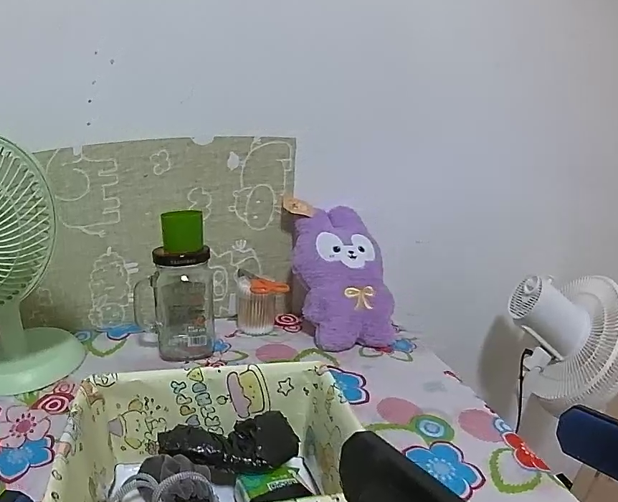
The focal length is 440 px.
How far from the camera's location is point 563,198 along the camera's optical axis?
880 millimetres

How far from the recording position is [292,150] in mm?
669

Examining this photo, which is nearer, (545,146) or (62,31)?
(62,31)

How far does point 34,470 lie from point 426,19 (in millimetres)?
852

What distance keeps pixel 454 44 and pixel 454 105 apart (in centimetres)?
11.9

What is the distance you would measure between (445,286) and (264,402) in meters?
0.570

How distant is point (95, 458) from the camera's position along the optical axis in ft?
0.850

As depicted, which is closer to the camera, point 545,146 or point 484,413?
point 484,413

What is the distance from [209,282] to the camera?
53.8 cm

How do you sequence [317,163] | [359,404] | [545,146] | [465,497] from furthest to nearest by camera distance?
[545,146] → [317,163] → [359,404] → [465,497]

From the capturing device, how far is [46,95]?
1.730 ft

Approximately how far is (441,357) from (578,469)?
0.870 meters

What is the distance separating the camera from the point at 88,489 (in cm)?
22.5

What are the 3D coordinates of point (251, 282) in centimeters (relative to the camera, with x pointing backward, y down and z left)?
(-60.9, 4.4, 8.0)

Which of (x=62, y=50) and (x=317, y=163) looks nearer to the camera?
(x=62, y=50)

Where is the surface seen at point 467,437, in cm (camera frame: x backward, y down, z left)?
(-41.5, 18.2, -17.4)

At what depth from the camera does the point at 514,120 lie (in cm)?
79.1

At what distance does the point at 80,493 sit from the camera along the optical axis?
0.208 m

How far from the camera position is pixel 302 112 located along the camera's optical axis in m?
0.660

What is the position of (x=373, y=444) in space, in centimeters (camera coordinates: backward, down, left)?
(-9.2, 4.3, -1.6)

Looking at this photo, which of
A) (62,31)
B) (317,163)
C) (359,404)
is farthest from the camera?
(317,163)

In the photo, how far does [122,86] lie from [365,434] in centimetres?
60.9

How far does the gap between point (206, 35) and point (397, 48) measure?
0.999 ft
